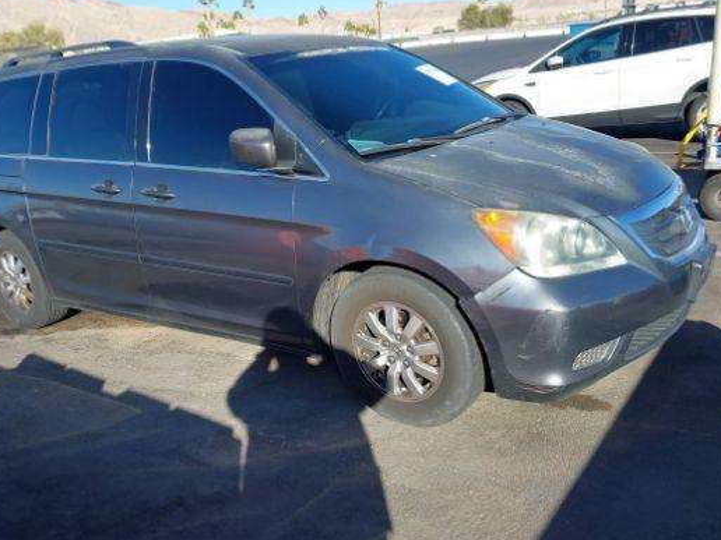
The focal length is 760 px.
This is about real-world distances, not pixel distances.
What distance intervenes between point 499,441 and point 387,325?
0.72 meters

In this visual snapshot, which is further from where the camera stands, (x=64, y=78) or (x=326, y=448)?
(x=64, y=78)

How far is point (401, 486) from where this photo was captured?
3163mm

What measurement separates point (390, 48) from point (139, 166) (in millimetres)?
1912

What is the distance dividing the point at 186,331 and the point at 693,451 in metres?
2.86

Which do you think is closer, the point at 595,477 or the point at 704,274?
the point at 595,477

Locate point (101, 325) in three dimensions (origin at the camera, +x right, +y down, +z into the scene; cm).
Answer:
(-185, 40, 537)

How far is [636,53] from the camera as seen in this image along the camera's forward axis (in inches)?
391

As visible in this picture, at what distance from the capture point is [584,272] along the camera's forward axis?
3192 mm

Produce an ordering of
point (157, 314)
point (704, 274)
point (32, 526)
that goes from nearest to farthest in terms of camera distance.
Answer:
point (32, 526) → point (704, 274) → point (157, 314)

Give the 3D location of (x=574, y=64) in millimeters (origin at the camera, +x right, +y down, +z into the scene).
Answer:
(2930, -2809, 10395)

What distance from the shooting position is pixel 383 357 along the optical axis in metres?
3.60

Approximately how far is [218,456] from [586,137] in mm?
2620

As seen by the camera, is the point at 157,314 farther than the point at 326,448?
Yes

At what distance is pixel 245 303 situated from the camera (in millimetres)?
3982

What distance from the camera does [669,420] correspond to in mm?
3494

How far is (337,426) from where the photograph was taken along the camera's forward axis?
3685 mm

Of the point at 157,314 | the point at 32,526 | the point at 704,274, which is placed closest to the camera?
the point at 32,526

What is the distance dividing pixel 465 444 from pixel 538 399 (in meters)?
0.39

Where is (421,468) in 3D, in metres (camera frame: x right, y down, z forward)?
(0.26, 0.85, 3.29)

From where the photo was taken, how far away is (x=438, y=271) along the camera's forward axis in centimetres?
329

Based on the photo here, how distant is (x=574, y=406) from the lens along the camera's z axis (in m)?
3.70

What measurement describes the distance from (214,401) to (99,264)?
48.3 inches
